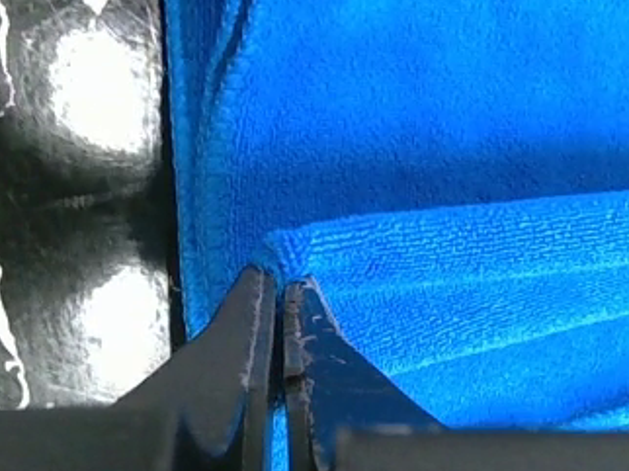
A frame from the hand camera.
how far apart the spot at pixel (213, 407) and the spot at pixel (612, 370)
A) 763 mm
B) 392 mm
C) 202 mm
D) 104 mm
C)

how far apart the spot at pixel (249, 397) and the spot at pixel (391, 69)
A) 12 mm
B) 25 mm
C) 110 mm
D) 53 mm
C)

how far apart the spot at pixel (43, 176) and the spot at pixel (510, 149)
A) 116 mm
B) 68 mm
A)

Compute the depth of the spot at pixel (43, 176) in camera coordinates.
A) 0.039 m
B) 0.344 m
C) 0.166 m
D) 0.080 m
C)

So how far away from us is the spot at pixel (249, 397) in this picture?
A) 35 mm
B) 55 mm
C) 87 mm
C)

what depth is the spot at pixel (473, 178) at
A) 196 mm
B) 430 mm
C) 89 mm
A)

